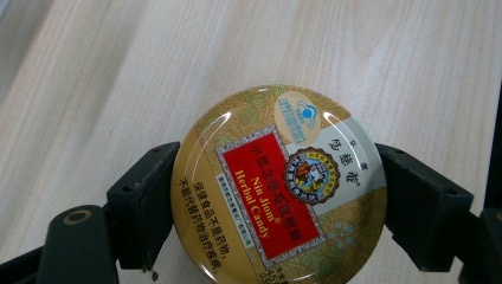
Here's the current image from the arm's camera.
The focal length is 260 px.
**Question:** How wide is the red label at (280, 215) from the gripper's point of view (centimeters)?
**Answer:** 1.4 cm.

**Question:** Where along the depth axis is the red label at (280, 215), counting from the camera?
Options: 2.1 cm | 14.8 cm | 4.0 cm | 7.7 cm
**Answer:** 7.7 cm

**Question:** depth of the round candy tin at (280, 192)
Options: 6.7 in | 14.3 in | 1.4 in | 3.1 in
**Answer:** 3.1 in

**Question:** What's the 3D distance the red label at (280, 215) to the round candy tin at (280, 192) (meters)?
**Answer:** 0.007 m.

